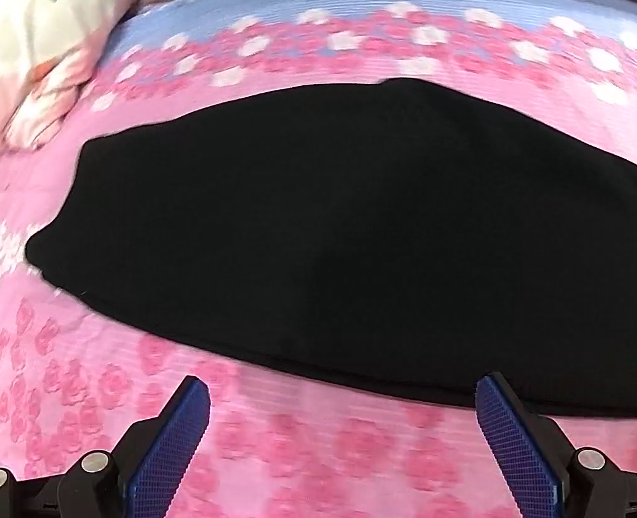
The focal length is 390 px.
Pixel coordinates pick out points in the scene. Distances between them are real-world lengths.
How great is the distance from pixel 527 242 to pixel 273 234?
0.569ft

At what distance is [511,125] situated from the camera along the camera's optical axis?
0.262 meters

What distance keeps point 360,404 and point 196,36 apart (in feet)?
1.600

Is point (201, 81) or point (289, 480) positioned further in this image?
point (201, 81)

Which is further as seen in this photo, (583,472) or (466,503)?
(466,503)

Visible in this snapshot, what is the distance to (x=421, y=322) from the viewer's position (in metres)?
0.230

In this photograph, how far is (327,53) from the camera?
1.209 ft

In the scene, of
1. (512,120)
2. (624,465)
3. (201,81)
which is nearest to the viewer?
(624,465)

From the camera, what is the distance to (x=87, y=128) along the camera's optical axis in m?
0.431

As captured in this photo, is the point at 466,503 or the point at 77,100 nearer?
the point at 466,503

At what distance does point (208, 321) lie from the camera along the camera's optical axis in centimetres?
26.5

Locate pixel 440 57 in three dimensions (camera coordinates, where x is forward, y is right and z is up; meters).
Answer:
(0.334, 0.116, 0.198)

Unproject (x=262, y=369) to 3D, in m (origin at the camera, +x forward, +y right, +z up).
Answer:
(0.250, -0.037, -0.073)

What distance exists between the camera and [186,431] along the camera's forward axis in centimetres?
9.5

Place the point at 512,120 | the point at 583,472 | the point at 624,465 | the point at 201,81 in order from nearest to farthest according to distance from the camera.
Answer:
the point at 583,472
the point at 624,465
the point at 512,120
the point at 201,81

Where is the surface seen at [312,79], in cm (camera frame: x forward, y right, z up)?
(35.6, -0.8, 17.6)

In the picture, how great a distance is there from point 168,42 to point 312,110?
0.316m

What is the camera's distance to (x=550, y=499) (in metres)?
0.058

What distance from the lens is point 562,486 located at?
0.058 metres

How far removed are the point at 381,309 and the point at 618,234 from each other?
0.179 meters

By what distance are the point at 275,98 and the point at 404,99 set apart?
113 mm

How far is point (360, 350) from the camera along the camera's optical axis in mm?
233

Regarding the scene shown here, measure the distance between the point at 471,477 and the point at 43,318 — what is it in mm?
394
